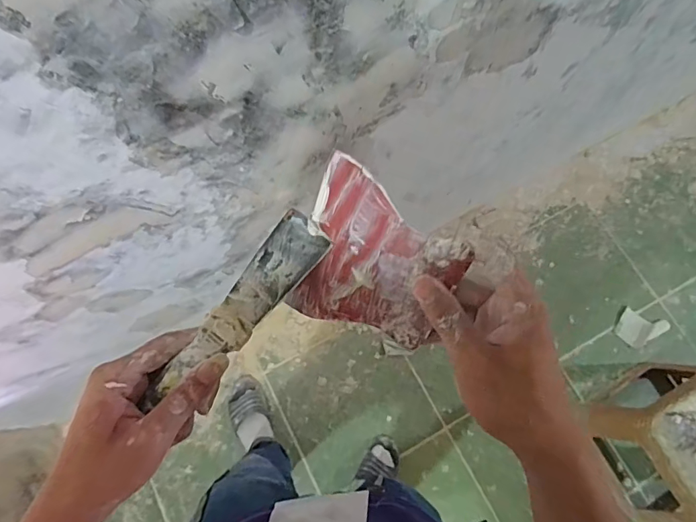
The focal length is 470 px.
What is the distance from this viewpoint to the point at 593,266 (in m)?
1.532

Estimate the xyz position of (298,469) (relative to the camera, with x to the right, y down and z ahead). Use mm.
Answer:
(-140, 600, 1373)

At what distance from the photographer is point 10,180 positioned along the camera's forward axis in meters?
0.522

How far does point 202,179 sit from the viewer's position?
2.268 feet

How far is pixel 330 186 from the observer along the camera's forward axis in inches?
11.58

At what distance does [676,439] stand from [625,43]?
35.04 inches

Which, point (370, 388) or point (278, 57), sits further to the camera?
point (370, 388)

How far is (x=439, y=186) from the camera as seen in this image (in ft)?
3.768

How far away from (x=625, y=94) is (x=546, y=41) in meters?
0.703

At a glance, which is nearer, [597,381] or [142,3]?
[142,3]

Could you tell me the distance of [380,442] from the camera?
4.481 ft

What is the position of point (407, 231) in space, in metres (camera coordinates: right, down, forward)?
(0.037, -0.018, 0.284)

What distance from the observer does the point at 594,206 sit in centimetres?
162.8

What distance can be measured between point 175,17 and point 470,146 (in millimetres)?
761

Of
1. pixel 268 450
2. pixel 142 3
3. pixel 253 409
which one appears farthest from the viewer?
pixel 253 409

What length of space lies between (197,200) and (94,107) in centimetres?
25.4

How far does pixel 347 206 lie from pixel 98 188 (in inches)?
17.06

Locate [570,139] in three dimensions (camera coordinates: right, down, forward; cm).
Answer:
(69.2, -37.7, 142.9)

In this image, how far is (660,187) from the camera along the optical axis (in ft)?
5.390

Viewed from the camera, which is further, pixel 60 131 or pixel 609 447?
pixel 609 447

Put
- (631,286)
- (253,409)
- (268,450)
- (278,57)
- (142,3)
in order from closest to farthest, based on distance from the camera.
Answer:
(142,3)
(278,57)
(268,450)
(253,409)
(631,286)

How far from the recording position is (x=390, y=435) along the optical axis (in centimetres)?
139.9

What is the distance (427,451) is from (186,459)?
0.702m
